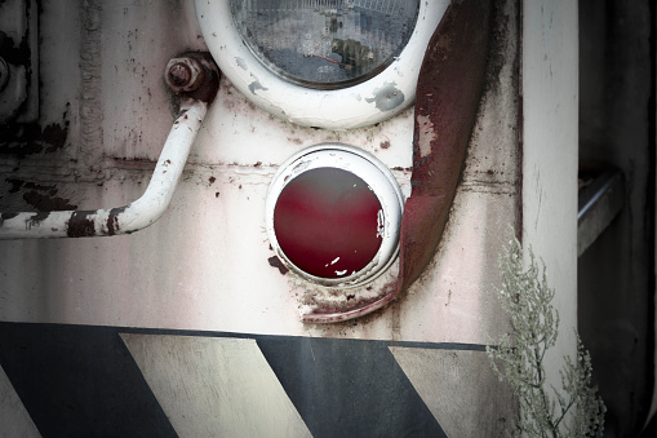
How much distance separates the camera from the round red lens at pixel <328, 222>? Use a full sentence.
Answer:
Along the camera's viewing axis, the round red lens at pixel <328, 222> is 102 centimeters out.
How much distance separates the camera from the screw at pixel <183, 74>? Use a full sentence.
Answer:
Along the camera's viewing axis, the screw at pixel <183, 74> is 107 centimeters out.
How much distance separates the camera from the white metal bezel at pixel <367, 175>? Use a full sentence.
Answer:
Along the camera's viewing axis, the white metal bezel at pixel <367, 175> is 104 centimeters out.
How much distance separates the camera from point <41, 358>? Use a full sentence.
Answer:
Along the camera's viewing axis, point <41, 358> is 113 centimeters out.
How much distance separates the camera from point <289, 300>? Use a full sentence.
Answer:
Along the camera's viewing axis, point <289, 300> is 109 centimeters out.
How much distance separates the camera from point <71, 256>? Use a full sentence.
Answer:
Along the camera's viewing axis, point <71, 256> is 113 centimeters out.
